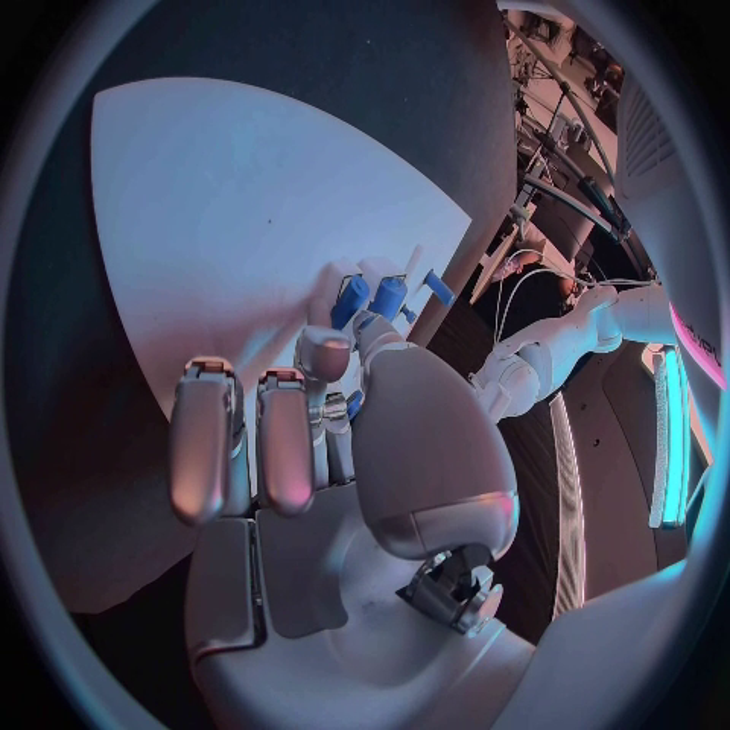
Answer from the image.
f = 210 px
In camera coordinates, the spot at (464, 260) has a depth of 41.3 cm.
Seen from the camera, the spot at (315, 193) lies at a depth of 8.4 cm.
Of the spot at (450, 248) and the spot at (230, 254), the lower depth value goes to the spot at (230, 254).
